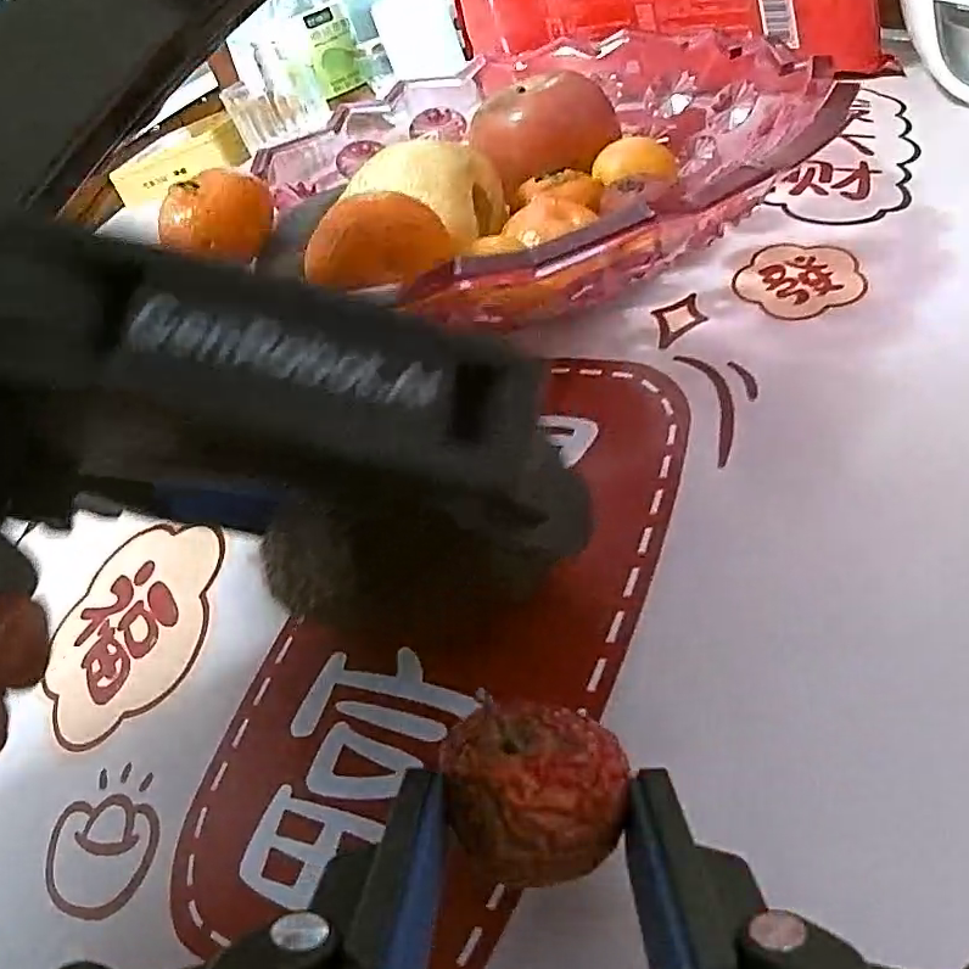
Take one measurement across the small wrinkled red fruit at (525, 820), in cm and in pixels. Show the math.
Real size ≈ 3.1 cm
Edge pixels: (515, 889), (544, 704)
Size in the image = √((544 - 515)² + (889 - 704)²) = 187 px
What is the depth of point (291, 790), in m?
0.17
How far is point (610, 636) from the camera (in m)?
0.17
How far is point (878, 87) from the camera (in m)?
0.36
